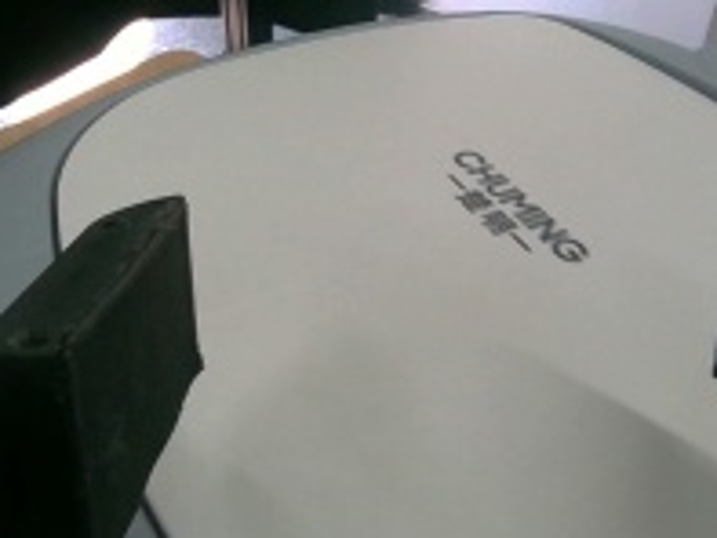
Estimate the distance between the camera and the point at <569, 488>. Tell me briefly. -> 114 millimetres from the camera.
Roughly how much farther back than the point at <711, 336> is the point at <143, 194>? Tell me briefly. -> About 32 millimetres.
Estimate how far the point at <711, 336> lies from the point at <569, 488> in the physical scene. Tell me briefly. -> I get 35 millimetres.
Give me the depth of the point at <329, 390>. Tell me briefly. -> Estimated at 124 millimetres.
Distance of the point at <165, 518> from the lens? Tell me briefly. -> I'd say 102 millimetres.
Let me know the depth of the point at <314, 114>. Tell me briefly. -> About 179 millimetres.
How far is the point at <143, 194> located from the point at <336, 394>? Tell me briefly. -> Looks like 62 millimetres.
